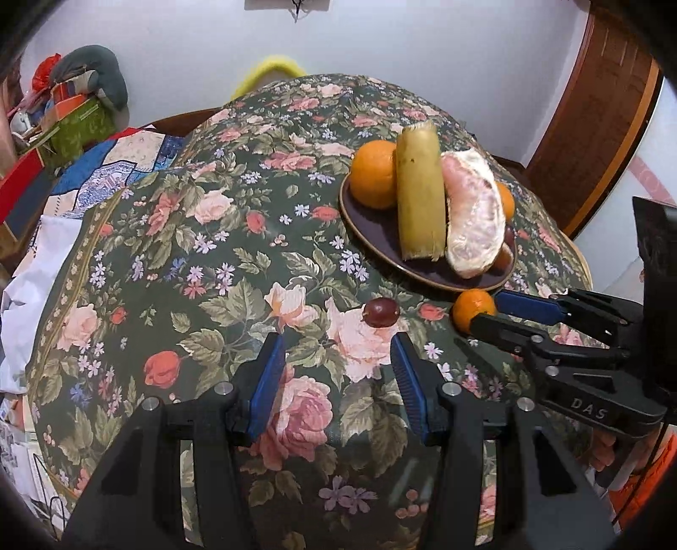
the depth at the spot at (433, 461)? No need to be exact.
Roughly 11 centimetres
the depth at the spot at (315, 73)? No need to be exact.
Roughly 110 centimetres
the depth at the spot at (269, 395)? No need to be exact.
Roughly 9 centimetres
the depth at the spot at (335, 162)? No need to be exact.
Roughly 30 centimetres
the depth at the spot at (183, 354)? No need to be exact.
Roughly 13 centimetres
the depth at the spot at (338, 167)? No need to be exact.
Roughly 29 centimetres
